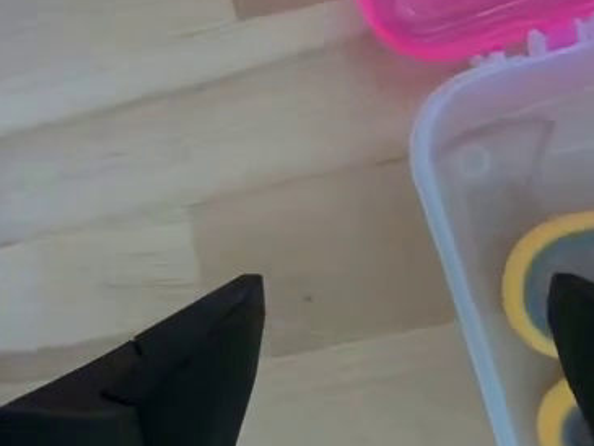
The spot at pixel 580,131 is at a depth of 0.131m.
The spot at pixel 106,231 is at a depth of 0.154m.
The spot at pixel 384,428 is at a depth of 0.147m.
